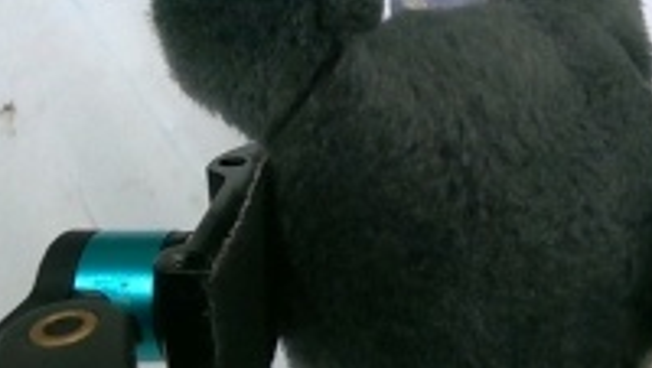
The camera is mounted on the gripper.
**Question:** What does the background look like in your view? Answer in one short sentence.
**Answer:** The background is a plain, pale whitish surface with a few faint marks.

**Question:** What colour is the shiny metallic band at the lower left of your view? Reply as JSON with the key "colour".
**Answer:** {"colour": "teal"}

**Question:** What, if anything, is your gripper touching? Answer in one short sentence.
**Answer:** My gripper's black finger is up against a dark, furry object.

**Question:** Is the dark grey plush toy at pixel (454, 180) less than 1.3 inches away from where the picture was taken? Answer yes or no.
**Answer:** no

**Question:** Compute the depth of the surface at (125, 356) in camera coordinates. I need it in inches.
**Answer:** 2.6

